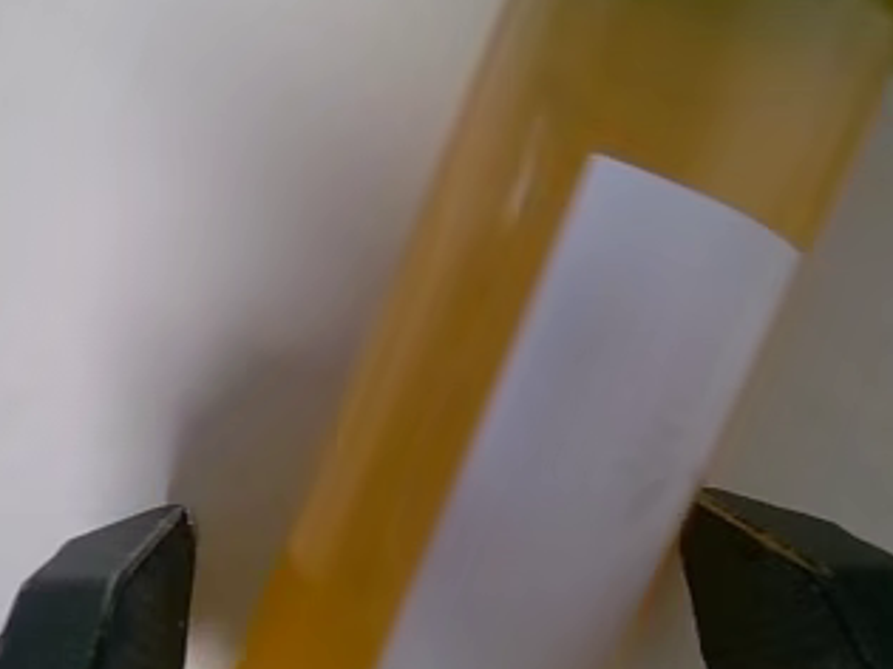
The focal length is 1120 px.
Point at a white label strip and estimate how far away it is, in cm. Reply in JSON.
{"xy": [661, 284], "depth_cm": 7.4}
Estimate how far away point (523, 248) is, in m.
0.08
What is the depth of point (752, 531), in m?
0.09
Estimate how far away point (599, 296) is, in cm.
7.4
